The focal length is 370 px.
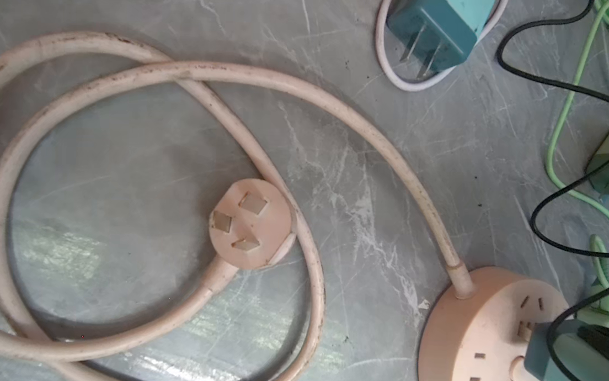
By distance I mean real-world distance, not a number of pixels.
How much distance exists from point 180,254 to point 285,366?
7.7 centimetres

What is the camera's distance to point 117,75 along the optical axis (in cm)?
14.8

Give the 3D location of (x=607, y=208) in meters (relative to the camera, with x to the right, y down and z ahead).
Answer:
(0.227, 0.013, 0.273)

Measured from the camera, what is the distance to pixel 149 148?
0.532ft

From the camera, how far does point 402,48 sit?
0.204 meters

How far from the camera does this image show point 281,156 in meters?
0.183

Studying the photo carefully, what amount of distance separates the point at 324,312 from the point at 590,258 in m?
0.222

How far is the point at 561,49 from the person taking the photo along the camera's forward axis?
0.808 ft

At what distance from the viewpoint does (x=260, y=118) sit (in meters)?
0.178

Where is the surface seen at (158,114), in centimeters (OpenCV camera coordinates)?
(-6.3, -3.0, 16.3)

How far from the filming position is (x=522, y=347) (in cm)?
21.0

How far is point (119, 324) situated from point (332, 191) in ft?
0.374

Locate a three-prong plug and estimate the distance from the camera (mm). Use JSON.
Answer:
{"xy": [249, 226], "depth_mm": 155}

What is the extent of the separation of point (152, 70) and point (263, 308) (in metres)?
0.112

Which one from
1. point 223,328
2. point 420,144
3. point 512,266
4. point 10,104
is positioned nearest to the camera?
point 10,104

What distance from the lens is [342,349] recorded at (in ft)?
0.656

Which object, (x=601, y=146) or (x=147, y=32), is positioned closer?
(x=147, y=32)

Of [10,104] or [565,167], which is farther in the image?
[565,167]

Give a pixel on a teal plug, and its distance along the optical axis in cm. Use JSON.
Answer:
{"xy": [602, 364], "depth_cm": 16.0}
